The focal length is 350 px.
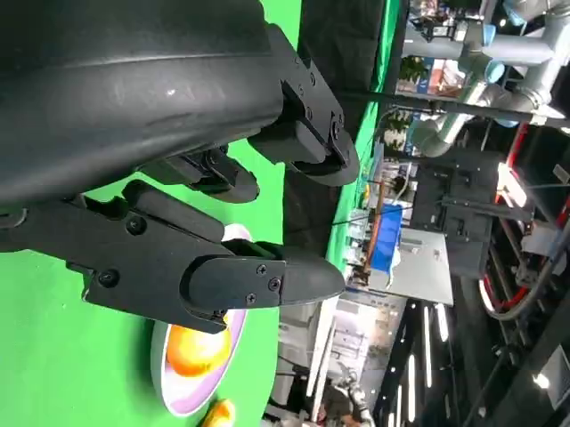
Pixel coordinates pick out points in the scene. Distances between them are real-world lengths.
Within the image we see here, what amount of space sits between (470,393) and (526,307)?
53.31 inches

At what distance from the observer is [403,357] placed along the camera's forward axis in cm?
532.3

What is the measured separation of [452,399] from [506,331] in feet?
4.94

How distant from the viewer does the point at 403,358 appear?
5317 mm

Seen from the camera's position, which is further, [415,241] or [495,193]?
[495,193]

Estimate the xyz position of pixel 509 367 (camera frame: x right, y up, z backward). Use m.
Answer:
(2.373, -1.658, -3.735)

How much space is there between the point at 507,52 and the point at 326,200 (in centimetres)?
105.9

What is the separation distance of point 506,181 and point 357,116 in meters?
4.66

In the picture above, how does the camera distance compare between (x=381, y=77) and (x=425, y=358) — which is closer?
(x=381, y=77)

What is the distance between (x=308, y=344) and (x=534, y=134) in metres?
4.83

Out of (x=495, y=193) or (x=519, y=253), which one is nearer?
(x=495, y=193)

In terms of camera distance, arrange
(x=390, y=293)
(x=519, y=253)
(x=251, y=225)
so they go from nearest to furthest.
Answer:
(x=251, y=225) → (x=390, y=293) → (x=519, y=253)

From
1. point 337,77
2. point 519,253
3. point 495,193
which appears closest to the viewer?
point 337,77

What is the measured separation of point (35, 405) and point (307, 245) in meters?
1.04

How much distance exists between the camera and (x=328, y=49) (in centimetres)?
90.4

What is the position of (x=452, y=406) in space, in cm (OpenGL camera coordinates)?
(224.0, -264.0, -476.1)

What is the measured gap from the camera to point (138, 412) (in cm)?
29.7

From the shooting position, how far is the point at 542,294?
11.570 ft

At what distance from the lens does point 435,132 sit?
1594 mm

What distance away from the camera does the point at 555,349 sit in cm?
300.4

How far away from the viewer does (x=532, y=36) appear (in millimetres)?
1433

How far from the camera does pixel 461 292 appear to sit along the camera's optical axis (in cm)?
511.3

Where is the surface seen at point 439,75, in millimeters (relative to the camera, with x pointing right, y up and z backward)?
(2973, 2790, -6908)
